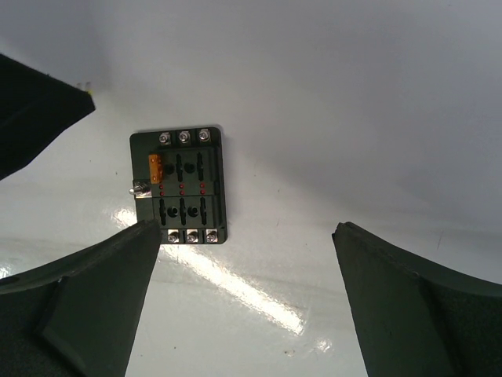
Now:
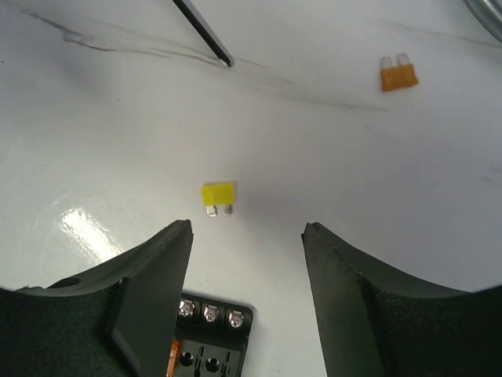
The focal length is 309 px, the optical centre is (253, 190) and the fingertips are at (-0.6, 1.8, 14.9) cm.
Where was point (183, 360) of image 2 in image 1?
[167, 169]
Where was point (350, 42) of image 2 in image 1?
out of view
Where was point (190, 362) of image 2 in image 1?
[173, 170]
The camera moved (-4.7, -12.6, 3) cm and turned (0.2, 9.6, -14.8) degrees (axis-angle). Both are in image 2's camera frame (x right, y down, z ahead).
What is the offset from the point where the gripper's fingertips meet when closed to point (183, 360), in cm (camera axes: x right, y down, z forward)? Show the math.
Match in image 1: (167, 169)
Lens distortion: small
With the camera's turn undone = (167, 169) rotated by (-0.2, -9.6, 14.8) degrees = (117, 139)
Shift in y = 139 - 360 = -221 px
Pixels from centre = 139 - 190 = -51 px
Depth = (focal length * move down - pixels from centre * move ahead) / shift = (309 * (-12.6) - (-51) * 3) / (-221) = (-3893.4 - (-153)) / (-221) = -3740.4 / (-221) = 16.9 cm
Right of the camera = (x - centre x) * depth / focal length = (183 - 253) * 16.9 / 309 = -3.8 cm
Down from the camera = (y - centre y) * depth / focal length = (360 - 190) * 16.9 / 309 = 9.3 cm
Offset = (right, down, depth) - fingertips = (-3.8, 9.3, 16.9) - (-0.6, 1.8, 14.9) = (-3.2, 7.5, 2.0) cm
Between the fingers? no
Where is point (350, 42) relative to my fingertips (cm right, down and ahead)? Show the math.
Match in image 1: out of view, so can't triangulate
Depth: about 17.6 cm
Right of the camera = (x - centre x) * depth / focal length = (350 - 253) * 17.6 / 309 = 5.5 cm
Down from the camera = (y - centre y) * depth / focal length = (42 - 190) * 17.6 / 309 = -8.4 cm
Offset = (right, down, depth) - fingertips = (5.5, -8.4, 17.6) - (-0.6, 1.8, 14.9) = (6.1, -10.2, 2.7) cm
Between the fingers? no
